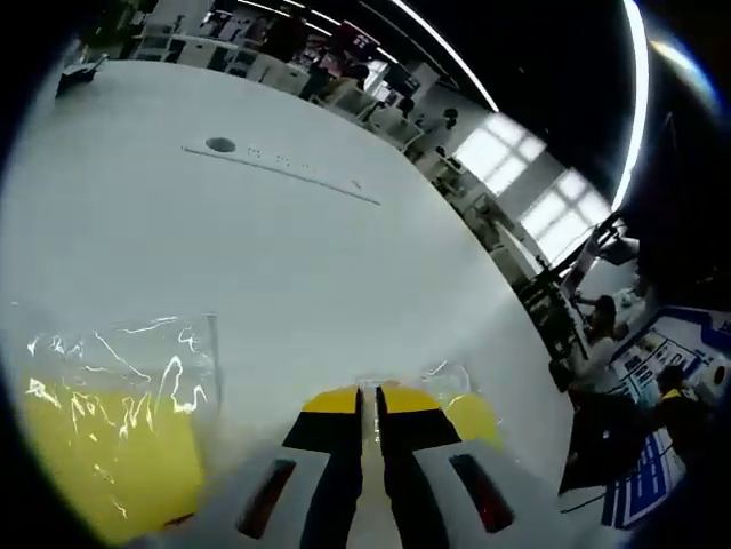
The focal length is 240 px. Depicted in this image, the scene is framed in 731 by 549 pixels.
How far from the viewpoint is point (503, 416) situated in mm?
217

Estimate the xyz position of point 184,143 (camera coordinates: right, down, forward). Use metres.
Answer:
(-0.213, -0.150, 0.184)

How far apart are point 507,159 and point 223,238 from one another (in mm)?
5562

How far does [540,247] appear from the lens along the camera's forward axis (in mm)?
3774

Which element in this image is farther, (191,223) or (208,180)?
(208,180)

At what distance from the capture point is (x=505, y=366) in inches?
11.60

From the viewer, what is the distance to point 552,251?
11.860ft

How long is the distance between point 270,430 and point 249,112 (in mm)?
484

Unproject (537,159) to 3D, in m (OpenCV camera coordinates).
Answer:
(3.440, -2.365, 3.698)

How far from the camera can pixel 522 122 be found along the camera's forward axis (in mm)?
3773

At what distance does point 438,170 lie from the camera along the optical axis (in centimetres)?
420.3

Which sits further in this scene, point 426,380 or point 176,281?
point 426,380

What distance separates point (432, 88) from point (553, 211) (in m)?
4.687

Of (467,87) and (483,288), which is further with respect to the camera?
(467,87)

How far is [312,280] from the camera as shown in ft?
0.616

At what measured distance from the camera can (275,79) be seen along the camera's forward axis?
5.712 feet

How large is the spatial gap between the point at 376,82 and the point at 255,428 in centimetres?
704.9

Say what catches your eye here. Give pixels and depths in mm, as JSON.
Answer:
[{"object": "white table", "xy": [286, 263], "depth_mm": 182}]
